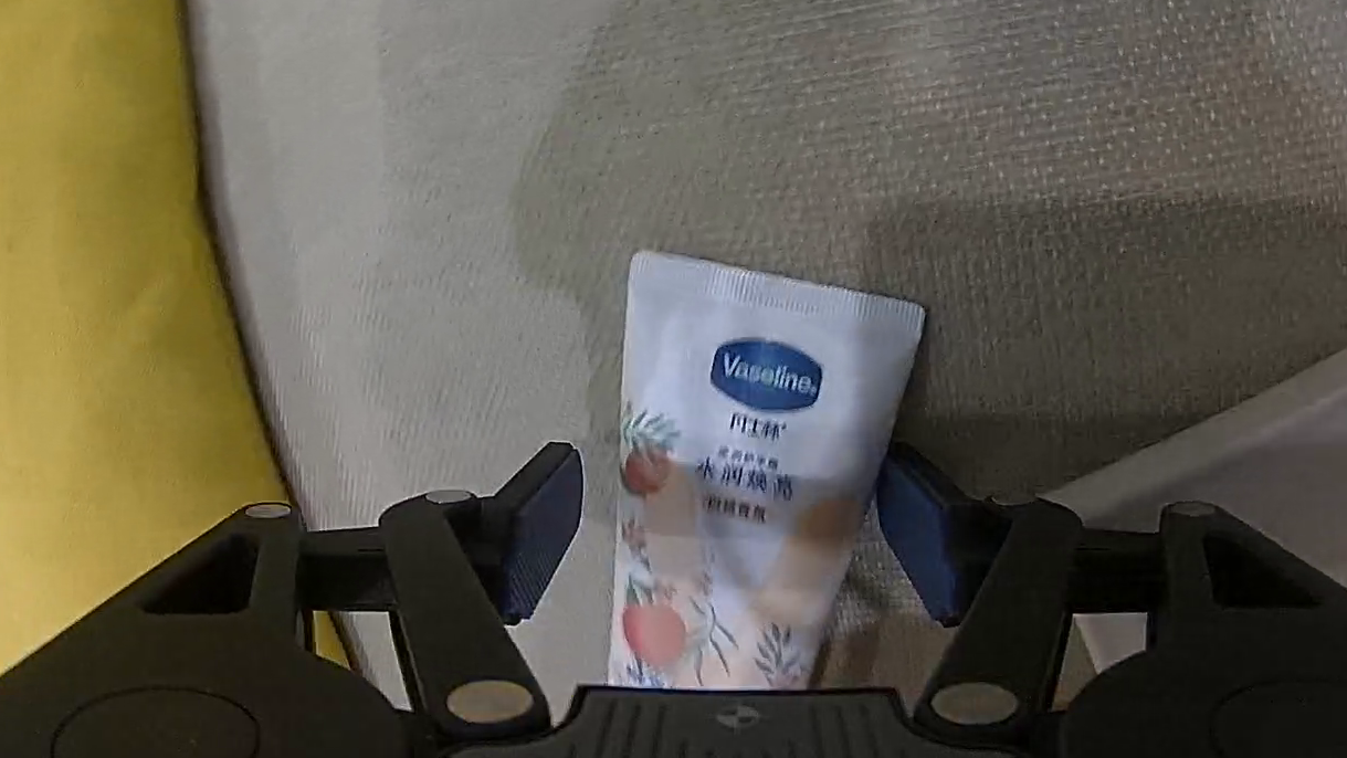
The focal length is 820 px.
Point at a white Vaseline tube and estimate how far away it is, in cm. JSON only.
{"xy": [758, 388], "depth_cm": 13.7}
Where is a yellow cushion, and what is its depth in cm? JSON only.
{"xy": [52, 418], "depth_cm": 18.2}
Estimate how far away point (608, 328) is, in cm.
16.5
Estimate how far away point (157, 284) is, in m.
0.209
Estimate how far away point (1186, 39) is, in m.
0.115
